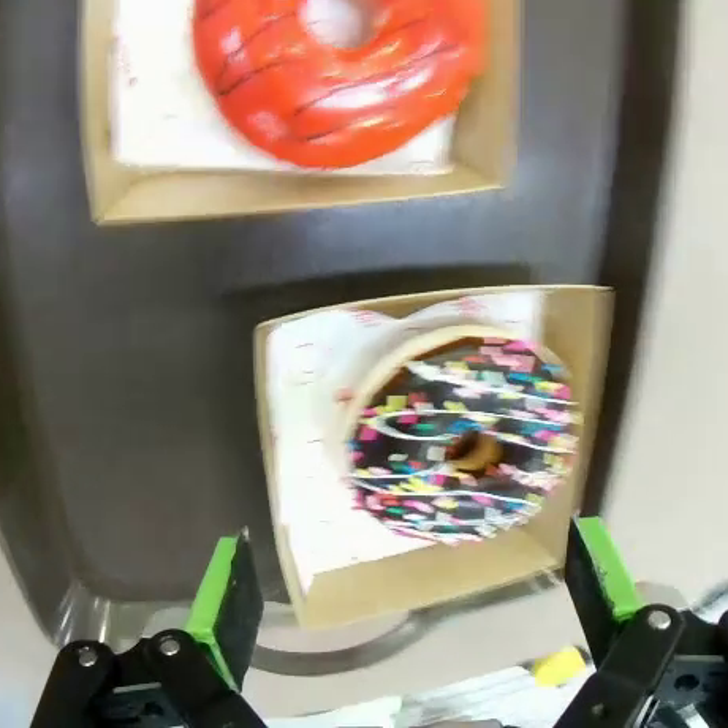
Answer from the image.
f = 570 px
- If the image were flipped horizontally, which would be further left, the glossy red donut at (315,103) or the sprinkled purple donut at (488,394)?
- the sprinkled purple donut
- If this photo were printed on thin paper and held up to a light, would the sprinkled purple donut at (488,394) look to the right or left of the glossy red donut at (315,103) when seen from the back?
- left
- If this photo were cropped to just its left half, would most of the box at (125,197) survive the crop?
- yes
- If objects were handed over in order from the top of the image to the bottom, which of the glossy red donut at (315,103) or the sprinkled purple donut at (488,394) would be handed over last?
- the sprinkled purple donut
